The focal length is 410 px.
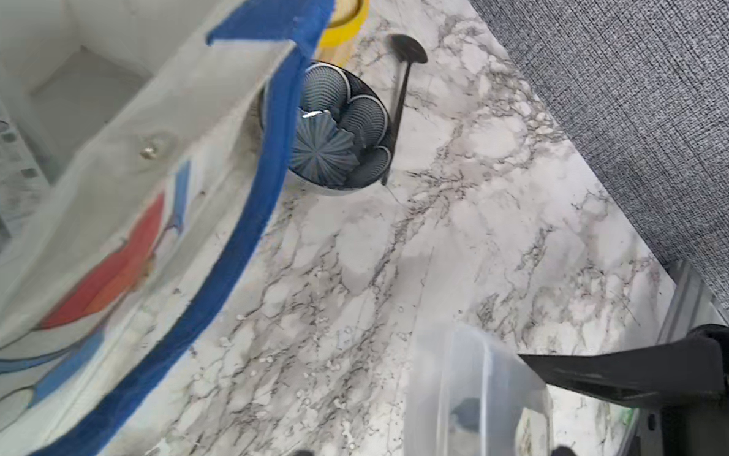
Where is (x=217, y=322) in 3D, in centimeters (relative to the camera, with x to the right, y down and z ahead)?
(-10.0, 6.3, 30.8)

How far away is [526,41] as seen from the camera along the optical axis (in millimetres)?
639

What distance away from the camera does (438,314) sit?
383 millimetres

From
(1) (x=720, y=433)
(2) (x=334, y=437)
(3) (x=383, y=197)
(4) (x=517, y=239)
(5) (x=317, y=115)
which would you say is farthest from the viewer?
(4) (x=517, y=239)

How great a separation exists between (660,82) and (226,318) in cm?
61.2

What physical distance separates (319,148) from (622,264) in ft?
1.457

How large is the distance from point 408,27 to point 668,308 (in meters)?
0.517

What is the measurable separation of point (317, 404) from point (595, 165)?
0.583 metres

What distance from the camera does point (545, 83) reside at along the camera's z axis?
64.8cm

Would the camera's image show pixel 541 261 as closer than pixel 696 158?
Yes

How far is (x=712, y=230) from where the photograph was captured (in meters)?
0.559

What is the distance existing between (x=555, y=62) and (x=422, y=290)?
1.492 ft

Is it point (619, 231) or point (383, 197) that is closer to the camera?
point (383, 197)

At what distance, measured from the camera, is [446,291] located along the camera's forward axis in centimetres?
39.6

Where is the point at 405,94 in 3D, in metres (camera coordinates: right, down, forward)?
(0.048, -0.138, 0.457)

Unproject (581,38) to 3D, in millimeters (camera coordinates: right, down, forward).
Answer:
(325, -265, 576)

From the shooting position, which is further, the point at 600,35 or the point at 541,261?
the point at 600,35

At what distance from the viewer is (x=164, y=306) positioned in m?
0.298

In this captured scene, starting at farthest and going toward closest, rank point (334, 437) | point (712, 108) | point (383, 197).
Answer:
1. point (712, 108)
2. point (383, 197)
3. point (334, 437)

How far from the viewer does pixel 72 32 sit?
314 millimetres

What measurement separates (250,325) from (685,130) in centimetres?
61.3

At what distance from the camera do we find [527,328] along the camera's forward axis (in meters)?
0.422

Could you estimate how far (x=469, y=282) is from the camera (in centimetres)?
41.2
